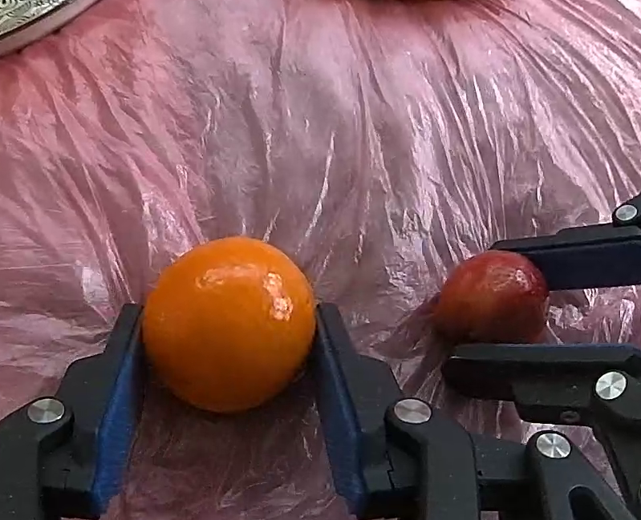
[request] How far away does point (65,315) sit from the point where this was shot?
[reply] Point (65,315) sits about 111 mm away.
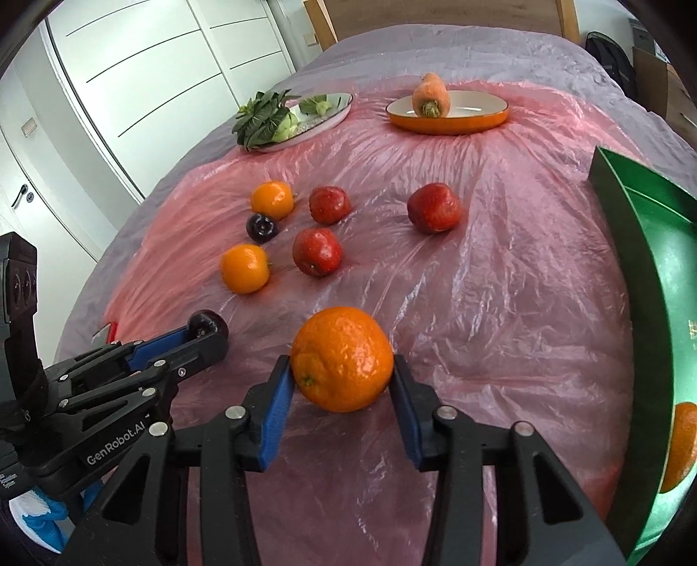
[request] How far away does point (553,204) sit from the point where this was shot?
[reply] Point (553,204) sits about 136 mm away.
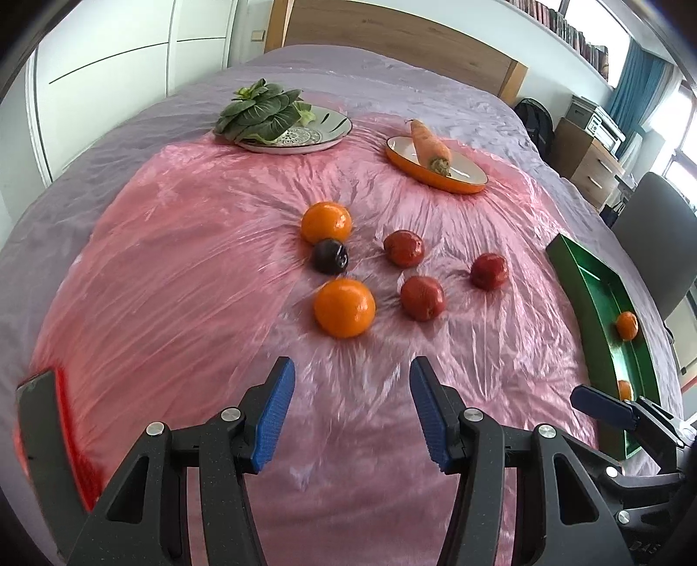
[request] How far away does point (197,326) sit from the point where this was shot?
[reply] Point (197,326) sits about 141 mm away.
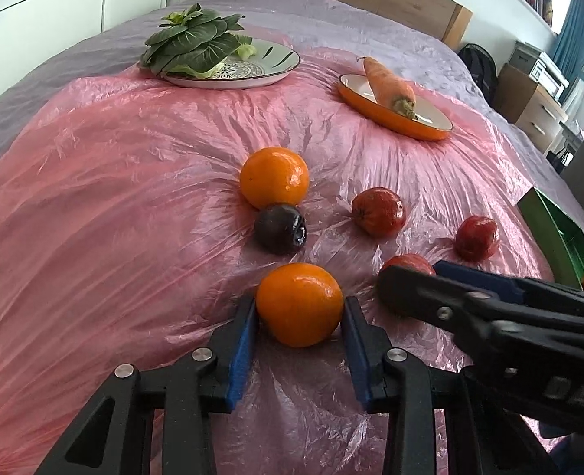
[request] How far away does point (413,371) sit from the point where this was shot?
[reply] Point (413,371) sits about 64 mm away.
